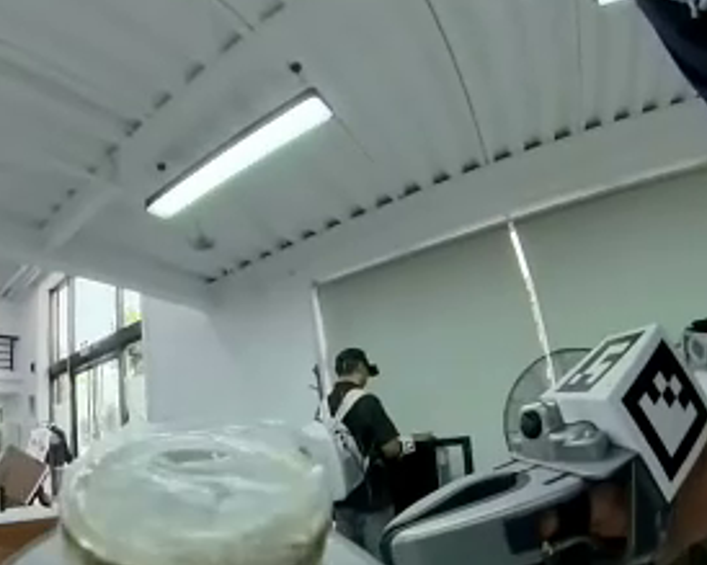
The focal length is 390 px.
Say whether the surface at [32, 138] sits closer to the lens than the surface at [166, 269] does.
yes

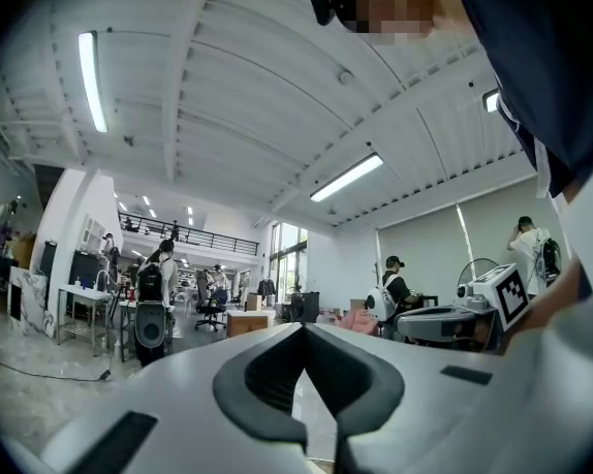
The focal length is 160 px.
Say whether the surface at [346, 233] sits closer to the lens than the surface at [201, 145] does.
no

